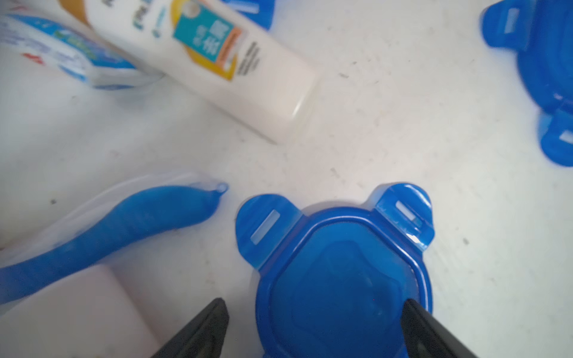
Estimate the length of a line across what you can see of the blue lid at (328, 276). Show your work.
Physical span ~ 8.0 cm
Opposite edges: (259, 282), (425, 268)
Span in pixels = sqrt((425 - 259)**2 + (282 - 268)**2) = 167 px
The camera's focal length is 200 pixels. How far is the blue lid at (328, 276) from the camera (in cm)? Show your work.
Depth = focal length * physical span / span in pixels = 200 * 8.0 / 167 = 9.6 cm
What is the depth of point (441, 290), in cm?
10.1
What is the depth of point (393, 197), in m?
0.104
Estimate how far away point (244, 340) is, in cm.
9.1
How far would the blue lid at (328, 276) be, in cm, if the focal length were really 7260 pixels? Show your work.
Depth = focal length * physical span / span in pixels = 7260 * 8.0 / 167 = 347.8 cm
